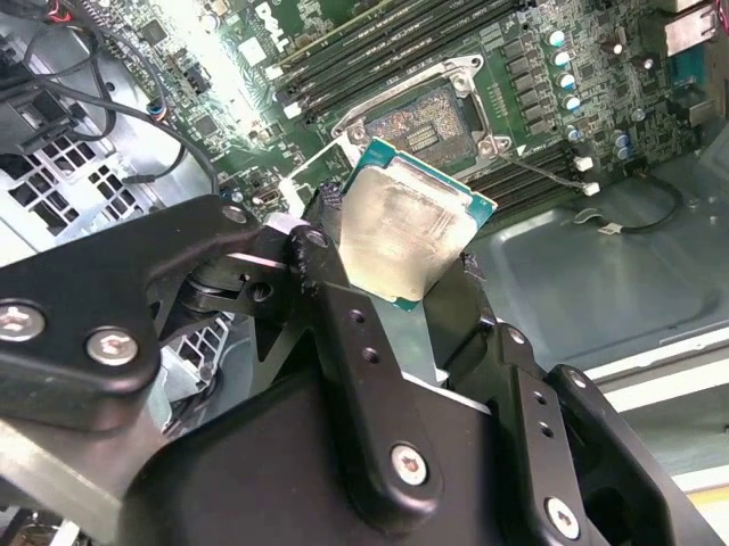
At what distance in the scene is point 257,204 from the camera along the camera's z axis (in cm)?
32.6

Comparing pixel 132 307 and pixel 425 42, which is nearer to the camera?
pixel 132 307

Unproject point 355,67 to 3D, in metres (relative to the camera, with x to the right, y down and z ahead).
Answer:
(-0.004, -0.122, 0.269)

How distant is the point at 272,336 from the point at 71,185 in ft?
0.812

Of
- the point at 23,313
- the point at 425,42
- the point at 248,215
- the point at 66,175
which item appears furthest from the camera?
the point at 66,175

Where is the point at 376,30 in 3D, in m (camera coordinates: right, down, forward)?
(0.008, -0.138, 0.257)

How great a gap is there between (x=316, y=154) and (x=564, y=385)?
0.777ft

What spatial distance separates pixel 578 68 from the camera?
269 millimetres

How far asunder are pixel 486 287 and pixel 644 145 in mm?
140

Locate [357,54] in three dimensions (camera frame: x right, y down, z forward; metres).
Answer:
(-0.003, -0.128, 0.265)

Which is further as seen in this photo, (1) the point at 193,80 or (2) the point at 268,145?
(2) the point at 268,145

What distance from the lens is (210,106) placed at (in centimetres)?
28.6

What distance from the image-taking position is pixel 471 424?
8.4 centimetres

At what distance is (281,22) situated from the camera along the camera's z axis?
25.8 cm

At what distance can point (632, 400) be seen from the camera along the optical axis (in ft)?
0.715

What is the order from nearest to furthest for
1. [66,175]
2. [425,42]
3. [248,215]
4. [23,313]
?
[23,313] → [248,215] → [425,42] → [66,175]

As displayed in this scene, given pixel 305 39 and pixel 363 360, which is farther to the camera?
pixel 305 39

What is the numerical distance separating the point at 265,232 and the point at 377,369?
55 mm

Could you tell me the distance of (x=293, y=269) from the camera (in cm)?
10.6

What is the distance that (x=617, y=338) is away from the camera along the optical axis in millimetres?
227

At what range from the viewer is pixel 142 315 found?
0.068 m

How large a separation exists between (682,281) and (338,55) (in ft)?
0.743

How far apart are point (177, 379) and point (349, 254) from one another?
0.745 feet
